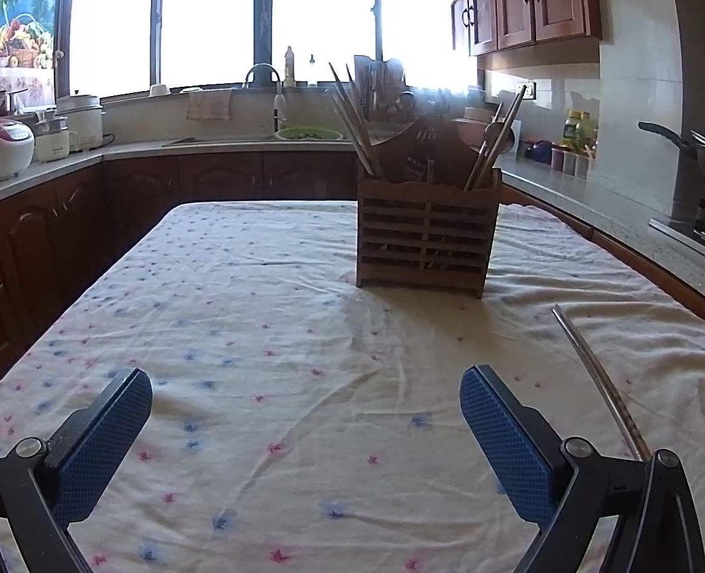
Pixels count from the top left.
Where in the image can you see the wooden holder?
[424, 238]

Check whether the surface at [167, 24] lies at a greater depth than the surface at [421, 531].
Yes

Give the 3D distance separating the surface at [495, 62] and the surface at [364, 325]. Reply in plain English.
Straight-line distance, the surface at [495, 62] to the surface at [364, 325]: 1956 mm.

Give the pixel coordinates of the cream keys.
I can't find the cream keys in this picture.

